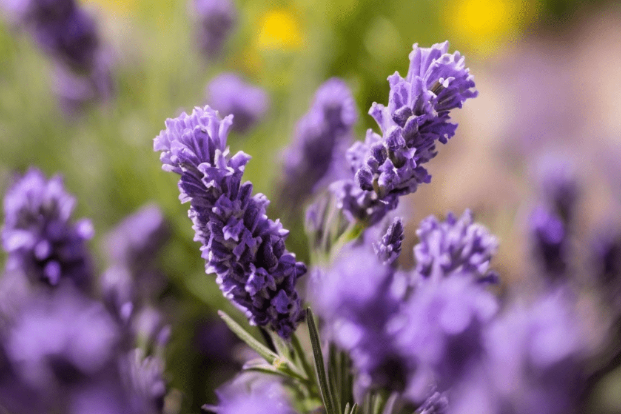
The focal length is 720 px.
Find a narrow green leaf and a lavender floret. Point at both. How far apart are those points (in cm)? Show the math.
Narrow green leaf: pixel (248, 339), depth ≈ 12.9 cm
Lavender floret: pixel (231, 222), depth ≈ 11.5 cm
Difference in the image plane ≈ 2.1 cm
Depth difference = 12.9 - 11.5 = 1.4 cm
Total distance = √(difference in the image plane² + depth difference²) = √(2.1² + 1.4²) = 2.5 cm
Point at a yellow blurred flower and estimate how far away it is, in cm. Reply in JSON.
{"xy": [279, 31], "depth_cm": 35.4}
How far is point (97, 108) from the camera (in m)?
0.26
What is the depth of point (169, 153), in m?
0.12
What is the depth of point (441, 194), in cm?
31.4
